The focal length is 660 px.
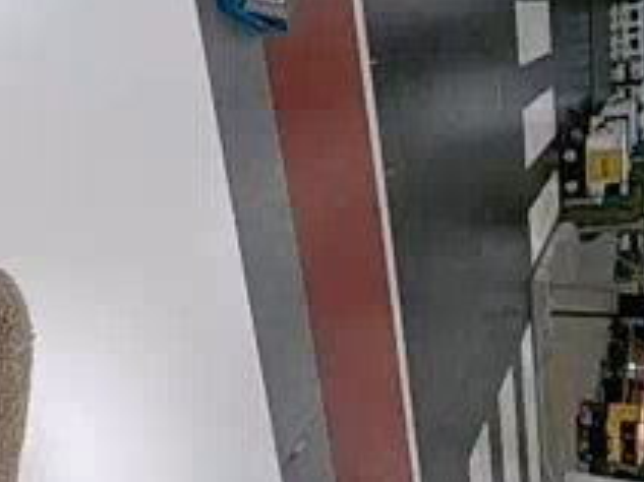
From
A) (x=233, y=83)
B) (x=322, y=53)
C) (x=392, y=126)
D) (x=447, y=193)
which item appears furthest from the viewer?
(x=447, y=193)

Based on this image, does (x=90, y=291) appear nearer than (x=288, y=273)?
Yes

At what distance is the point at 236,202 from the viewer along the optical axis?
6.708ft

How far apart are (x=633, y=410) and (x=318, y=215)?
7.533 m

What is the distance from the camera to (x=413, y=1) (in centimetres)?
372.0

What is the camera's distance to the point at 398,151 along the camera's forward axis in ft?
11.288

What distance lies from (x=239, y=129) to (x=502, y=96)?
4.122 m

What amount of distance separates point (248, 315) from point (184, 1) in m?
0.267

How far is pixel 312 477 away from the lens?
2.469 m

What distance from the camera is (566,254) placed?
8.428 meters

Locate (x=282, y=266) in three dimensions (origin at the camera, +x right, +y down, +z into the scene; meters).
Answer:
(-0.144, 0.091, 2.304)

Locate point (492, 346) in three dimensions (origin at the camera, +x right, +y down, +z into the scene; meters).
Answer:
(1.271, 0.812, 5.300)

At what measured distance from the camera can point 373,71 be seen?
3146 millimetres

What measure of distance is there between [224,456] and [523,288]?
6189 mm

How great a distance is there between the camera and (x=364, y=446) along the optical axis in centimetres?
293.8

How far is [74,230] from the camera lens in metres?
0.409

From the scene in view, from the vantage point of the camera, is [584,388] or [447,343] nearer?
[447,343]

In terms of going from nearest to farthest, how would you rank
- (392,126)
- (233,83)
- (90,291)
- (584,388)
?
(90,291) < (233,83) < (392,126) < (584,388)

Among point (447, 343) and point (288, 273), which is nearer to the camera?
point (288, 273)

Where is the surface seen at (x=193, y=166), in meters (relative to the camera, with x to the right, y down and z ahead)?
(-0.103, -0.060, 0.522)

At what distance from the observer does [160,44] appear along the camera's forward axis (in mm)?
489

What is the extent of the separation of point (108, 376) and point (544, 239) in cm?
752.1

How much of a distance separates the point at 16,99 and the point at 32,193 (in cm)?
5.7
